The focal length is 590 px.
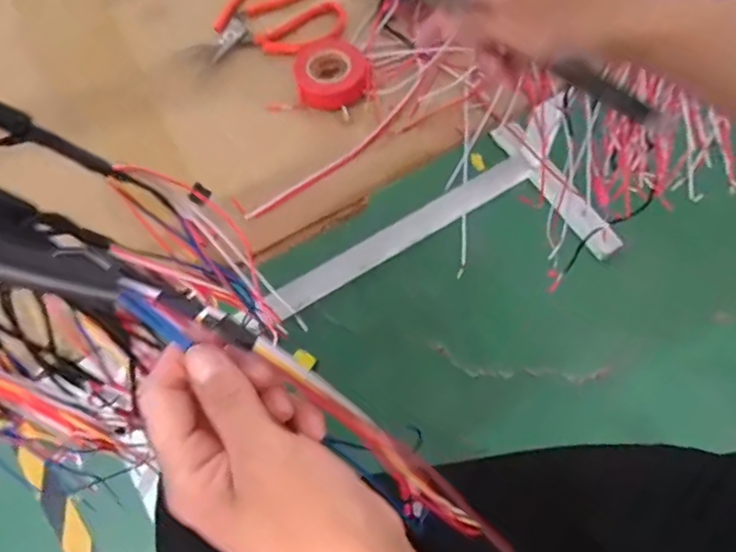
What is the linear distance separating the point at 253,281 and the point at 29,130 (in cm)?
18.9

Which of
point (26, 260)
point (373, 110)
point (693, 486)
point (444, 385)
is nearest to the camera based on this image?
point (26, 260)

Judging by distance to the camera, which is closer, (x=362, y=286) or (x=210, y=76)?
(x=210, y=76)

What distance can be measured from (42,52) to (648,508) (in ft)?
2.05

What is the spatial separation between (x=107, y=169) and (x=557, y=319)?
92.9 cm

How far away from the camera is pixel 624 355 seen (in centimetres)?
105.8

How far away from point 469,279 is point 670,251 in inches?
15.03

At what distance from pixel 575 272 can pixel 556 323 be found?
10.7cm

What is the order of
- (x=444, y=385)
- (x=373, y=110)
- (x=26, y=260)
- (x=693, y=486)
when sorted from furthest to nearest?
(x=444, y=385)
(x=373, y=110)
(x=693, y=486)
(x=26, y=260)

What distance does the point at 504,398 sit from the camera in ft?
3.33

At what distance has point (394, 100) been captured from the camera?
0.49 m

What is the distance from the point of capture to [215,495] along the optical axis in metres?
0.21

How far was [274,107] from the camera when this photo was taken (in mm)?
488

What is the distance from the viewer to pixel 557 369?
41.62 inches

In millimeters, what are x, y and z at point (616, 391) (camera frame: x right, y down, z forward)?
(428, 198, 1014)

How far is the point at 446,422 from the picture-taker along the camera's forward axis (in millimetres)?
1015

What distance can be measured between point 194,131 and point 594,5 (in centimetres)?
30.8

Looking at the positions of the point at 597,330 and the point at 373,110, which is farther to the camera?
the point at 597,330

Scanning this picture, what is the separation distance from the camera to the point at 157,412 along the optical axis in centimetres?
23.3

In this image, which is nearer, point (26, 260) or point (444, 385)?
point (26, 260)

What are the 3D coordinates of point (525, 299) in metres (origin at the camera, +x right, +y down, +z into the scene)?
(0.298, 0.044, 1.117)

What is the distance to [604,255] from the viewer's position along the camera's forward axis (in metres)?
1.10

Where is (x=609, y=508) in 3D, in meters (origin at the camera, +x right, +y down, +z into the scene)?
(0.173, 0.167, 0.421)
